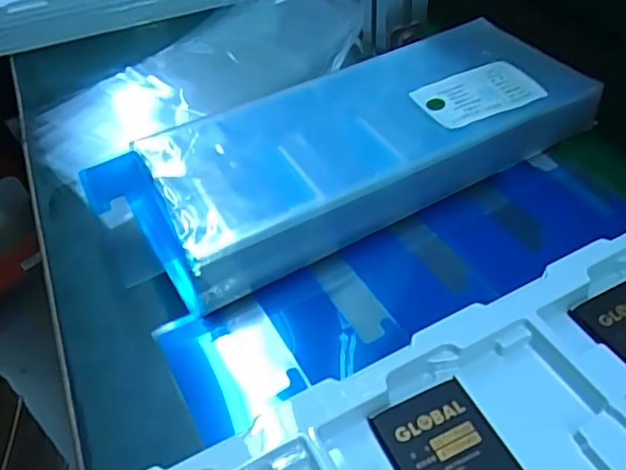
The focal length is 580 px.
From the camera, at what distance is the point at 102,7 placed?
59.0 cm

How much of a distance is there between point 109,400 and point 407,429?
0.164 meters

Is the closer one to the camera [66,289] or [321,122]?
[66,289]

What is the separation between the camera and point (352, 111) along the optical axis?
39.5cm

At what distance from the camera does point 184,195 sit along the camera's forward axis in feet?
1.149

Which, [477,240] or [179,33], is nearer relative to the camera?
[477,240]

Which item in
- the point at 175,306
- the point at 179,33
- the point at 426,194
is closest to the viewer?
the point at 175,306

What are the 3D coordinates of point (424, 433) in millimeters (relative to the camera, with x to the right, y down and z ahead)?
(41, 73, 215)

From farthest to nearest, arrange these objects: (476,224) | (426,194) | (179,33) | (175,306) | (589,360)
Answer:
(179,33) > (476,224) > (426,194) > (175,306) > (589,360)

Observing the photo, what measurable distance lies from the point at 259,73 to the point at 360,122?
0.184 m

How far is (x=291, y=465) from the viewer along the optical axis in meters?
0.210

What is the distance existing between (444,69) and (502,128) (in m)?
0.065

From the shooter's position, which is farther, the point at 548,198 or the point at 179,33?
the point at 179,33

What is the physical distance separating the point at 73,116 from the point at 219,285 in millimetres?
246

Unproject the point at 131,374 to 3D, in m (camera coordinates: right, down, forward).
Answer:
(-0.097, 0.074, 0.311)

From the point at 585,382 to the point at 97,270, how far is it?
10.90 inches

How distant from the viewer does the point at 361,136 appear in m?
0.385

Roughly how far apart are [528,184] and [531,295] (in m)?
0.194

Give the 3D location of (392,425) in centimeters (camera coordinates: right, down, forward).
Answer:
(3.0, 7.1, 21.9)

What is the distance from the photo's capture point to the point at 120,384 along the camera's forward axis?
1.005 feet

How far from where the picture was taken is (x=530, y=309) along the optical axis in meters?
0.241

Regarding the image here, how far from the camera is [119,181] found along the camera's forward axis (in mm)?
365

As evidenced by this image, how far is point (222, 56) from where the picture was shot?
0.524m
